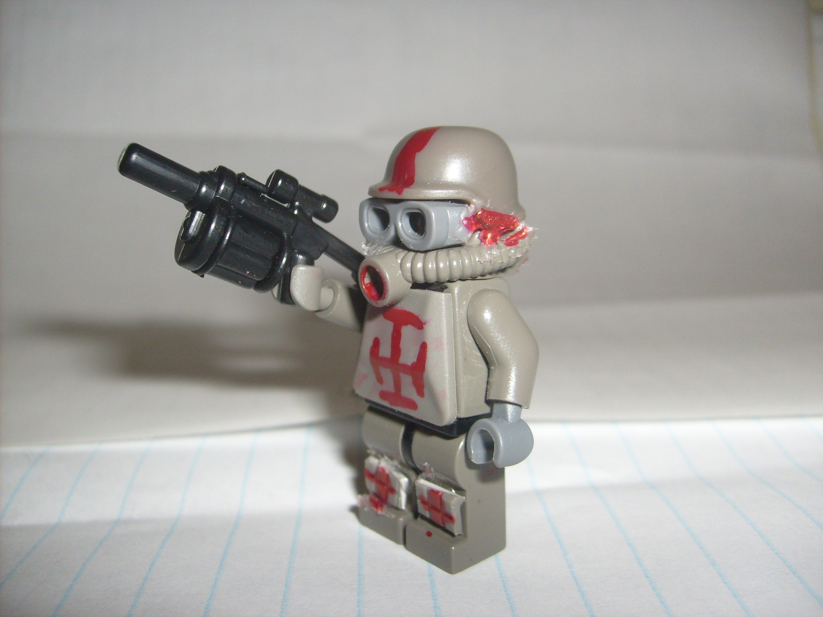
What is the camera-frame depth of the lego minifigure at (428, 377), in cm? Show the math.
Opposite edges: (440, 127), (451, 574)
Real span across the line of sight ~ 4.6 cm
Span in the image = sqrt((451 - 440)**2 + (574 - 127)**2) = 447 px
Focal length ~ 830 px
Depth = focal length * real span / span in the image = 830 * 4.6 / 447 = 8.5 cm
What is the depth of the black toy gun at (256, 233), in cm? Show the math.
Opposite edges: (123, 175), (357, 251)
Real span across the line of sight ~ 2.5 cm
Span in the image = sqrt((357 - 123)**2 + (251 - 175)**2) = 246 px
Depth = focal length * real span / span in the image = 830 * 2.5 / 246 = 8.4 cm
